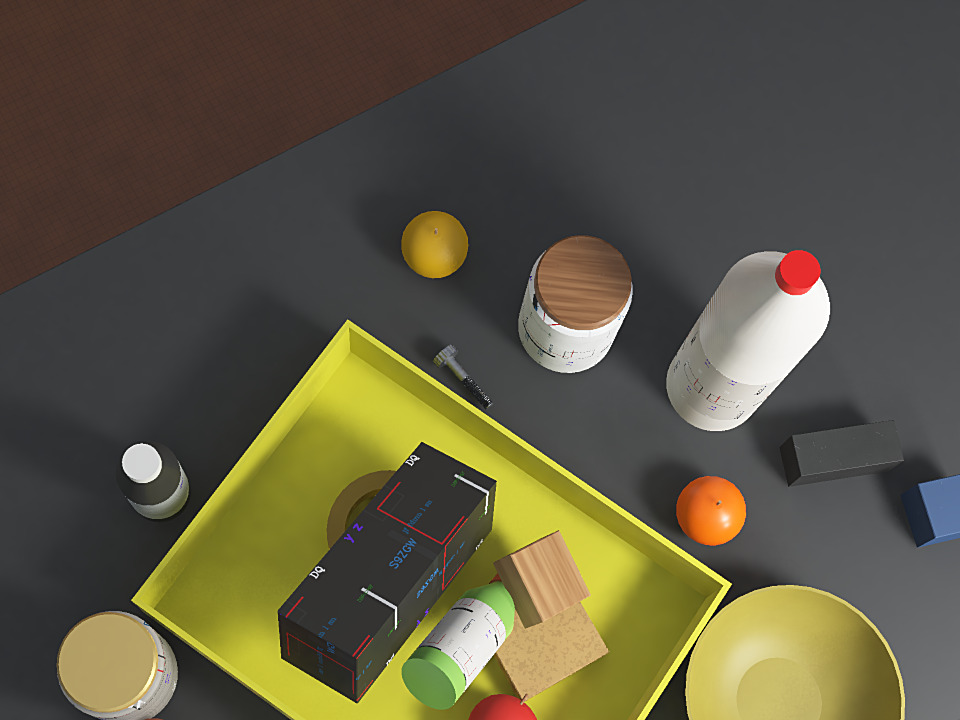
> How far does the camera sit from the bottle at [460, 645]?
1.25 m
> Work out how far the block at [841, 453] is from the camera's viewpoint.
1.39 m
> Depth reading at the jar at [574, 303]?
1.32 m
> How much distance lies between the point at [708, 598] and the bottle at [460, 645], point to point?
0.25 m
